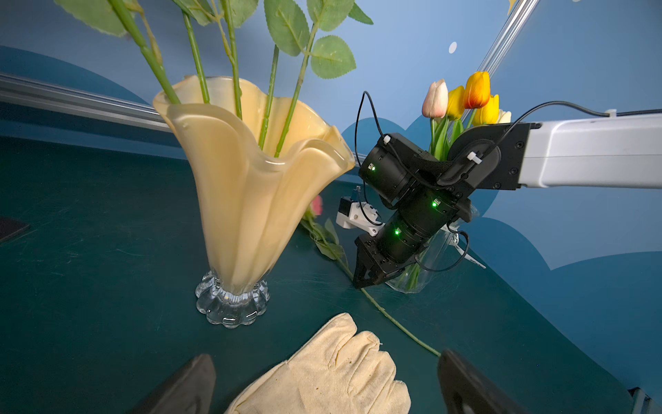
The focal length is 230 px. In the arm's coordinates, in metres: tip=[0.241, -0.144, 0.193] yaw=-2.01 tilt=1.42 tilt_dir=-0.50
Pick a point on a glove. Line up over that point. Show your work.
Glove: pixel (344, 351)
Where the gripper would land: below the picture
Gap right in the picture ≈ 0.092 m
Gap up in the picture ≈ 0.098 m
Picture right, in the arm's axes = (cos(yaw), sin(yaw)) = (cos(-2.01), sin(-2.01)) = (-0.425, -0.905)
Picture up, in the arm's axes = (-sin(yaw), cos(yaw)) = (0.905, -0.425)
Move = gap right × picture right + gap up × picture up = 0.092 × (-0.425, -0.905) + 0.098 × (0.905, -0.425) = (0.050, -0.125) m
New position = tip + move = (0.241, -0.144) + (0.050, -0.125) = (0.291, -0.269) m
Length of the move = √(0.050² + (-0.125)²) = 0.135 m
Already lined up (within 0.02 m)? 0.135 ≥ 0.02, so no
